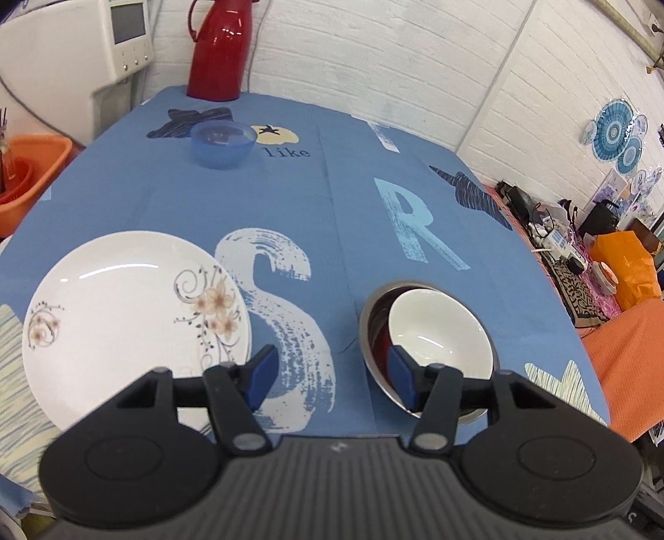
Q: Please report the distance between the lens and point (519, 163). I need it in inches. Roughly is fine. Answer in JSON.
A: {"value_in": 38}
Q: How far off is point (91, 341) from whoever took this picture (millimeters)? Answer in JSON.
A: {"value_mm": 178}
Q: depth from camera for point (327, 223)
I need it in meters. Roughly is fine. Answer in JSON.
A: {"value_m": 0.40}
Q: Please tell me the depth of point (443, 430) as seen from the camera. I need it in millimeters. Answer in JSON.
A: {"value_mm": 63}
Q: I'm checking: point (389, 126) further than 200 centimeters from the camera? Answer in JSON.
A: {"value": false}
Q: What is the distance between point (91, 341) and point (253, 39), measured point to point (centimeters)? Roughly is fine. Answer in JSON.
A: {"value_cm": 77}
